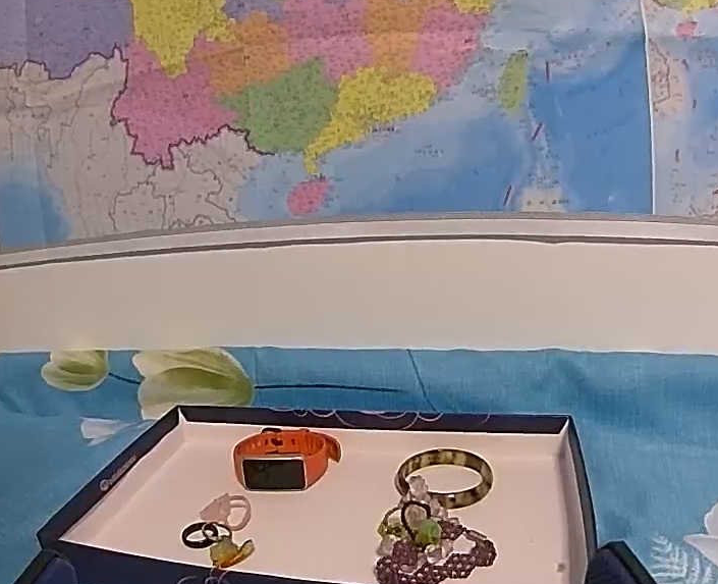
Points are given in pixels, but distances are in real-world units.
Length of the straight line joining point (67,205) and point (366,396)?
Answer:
0.349 meters
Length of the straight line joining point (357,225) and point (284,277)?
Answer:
0.079 meters
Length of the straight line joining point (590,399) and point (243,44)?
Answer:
0.405 meters
